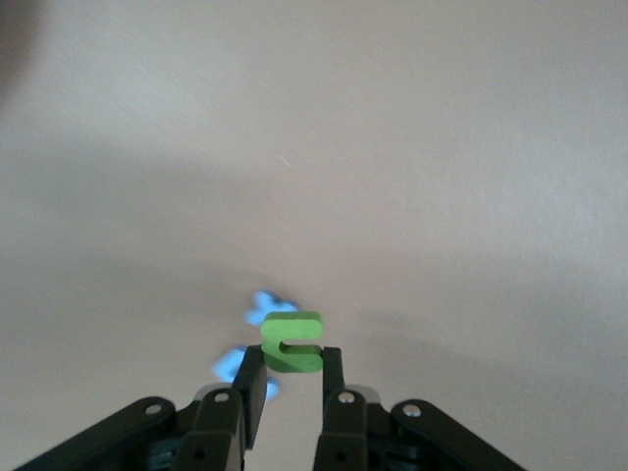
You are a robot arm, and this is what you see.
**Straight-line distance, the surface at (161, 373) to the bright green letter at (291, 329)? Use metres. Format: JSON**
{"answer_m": 0.142}

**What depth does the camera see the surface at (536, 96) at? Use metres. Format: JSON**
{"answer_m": 0.210}

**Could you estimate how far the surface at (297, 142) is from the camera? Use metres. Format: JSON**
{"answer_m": 0.222}

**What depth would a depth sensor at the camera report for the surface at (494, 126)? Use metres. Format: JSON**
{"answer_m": 0.213}

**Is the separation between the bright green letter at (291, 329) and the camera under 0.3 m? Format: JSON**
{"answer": true}

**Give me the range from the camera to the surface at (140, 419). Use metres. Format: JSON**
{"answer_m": 0.105}

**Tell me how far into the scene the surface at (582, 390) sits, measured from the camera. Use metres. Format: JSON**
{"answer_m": 0.232}

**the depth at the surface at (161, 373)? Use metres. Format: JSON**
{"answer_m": 0.249}

